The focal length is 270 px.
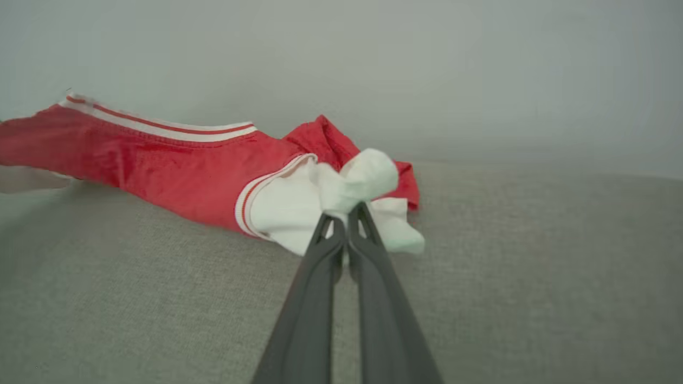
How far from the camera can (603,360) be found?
14.4cm

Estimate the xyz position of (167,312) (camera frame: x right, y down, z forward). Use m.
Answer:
(-0.124, 0.086, 0.187)

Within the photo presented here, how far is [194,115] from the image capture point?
0.459 metres

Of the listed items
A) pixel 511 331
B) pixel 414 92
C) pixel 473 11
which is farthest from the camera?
pixel 414 92

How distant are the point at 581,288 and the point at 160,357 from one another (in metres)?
0.280

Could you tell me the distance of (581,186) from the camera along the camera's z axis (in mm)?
233

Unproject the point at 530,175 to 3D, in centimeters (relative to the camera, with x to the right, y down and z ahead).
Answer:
(17.8, -1.5, 24.6)

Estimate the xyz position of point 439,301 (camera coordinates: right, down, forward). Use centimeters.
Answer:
(6.5, 7.3, 17.5)

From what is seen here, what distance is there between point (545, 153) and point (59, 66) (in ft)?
2.654

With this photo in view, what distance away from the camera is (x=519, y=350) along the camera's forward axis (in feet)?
0.500

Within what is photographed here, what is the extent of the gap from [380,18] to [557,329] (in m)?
0.329

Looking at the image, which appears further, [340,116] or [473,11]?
[340,116]

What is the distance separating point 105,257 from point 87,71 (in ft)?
1.294

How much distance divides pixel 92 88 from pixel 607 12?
2.437 ft

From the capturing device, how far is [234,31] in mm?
337

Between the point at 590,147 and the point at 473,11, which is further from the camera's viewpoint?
the point at 590,147

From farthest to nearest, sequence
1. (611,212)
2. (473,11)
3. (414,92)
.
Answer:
(414,92), (473,11), (611,212)

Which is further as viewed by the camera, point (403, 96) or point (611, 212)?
point (403, 96)

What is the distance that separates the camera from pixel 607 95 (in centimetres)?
31.7

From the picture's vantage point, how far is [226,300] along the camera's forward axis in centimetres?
18.9

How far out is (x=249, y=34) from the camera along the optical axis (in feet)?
1.105

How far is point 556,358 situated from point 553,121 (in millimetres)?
334

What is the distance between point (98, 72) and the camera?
0.423 metres
